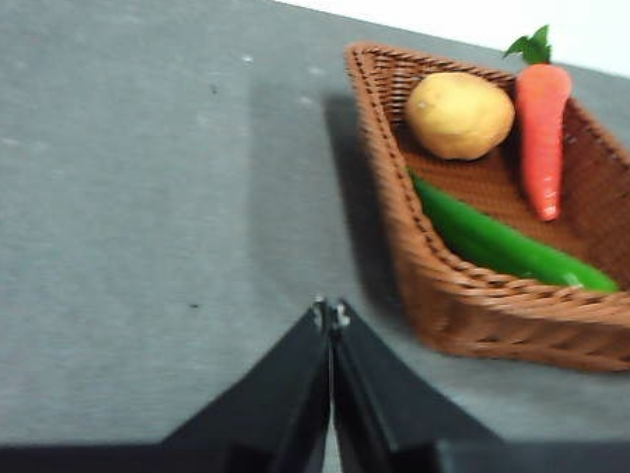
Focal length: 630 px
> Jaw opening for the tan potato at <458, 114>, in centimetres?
7.7cm
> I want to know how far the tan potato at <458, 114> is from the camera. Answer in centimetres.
43.7cm
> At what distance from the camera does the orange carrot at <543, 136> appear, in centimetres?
46.0cm
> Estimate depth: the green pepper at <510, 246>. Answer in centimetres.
34.0cm
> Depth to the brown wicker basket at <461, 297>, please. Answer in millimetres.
261mm
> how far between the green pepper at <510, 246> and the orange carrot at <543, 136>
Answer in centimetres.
15.1cm
